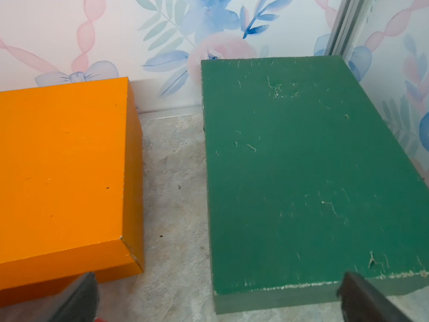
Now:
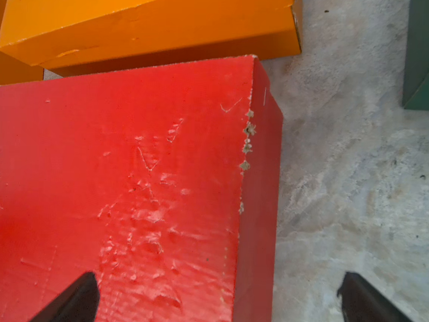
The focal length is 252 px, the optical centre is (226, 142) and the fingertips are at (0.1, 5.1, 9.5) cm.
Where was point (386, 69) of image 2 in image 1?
[203, 282]
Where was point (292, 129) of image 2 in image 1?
out of view
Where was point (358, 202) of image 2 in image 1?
out of view
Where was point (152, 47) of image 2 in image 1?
out of view
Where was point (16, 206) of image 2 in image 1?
out of view
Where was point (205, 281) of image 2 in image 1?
out of view
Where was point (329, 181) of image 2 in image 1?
out of view
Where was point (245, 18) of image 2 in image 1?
[92, 263]
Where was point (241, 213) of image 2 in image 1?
out of view
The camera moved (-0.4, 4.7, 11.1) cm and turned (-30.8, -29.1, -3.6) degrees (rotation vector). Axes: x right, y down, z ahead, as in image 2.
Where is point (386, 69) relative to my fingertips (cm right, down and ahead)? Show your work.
Match in image 1: (203, 282)
Lens distortion: small, but non-square pixels can throw off triangulation
Depth ≈ 23.5 cm
Right of the camera ≈ 15.0 cm
Down from the camera ≈ -6.4 cm
From the fingertips = (right, down, depth) − fingertips = (15.0, -6.4, 23.5) − (0.1, 5.1, 9.5) = (14.9, -11.5, 14.0) cm
Between the fingers? no
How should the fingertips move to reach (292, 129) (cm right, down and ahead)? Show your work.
Match in image 1: out of view, so can't triangulate
Depth ≈ 26.0 cm
Right of the camera = (x − centre x) × depth / focal length = (292 − 226) × 26.0 / 252 = 6.8 cm
Down from the camera = (y − centre y) × depth / focal length = (129 − 142) × 26.0 / 252 = -1.3 cm
From the fingertips = (right, down, depth) − fingertips = (6.8, -1.3, 26.0) − (0.1, 5.1, 9.5) = (6.7, -6.4, 16.5) cm
Between the fingers? no
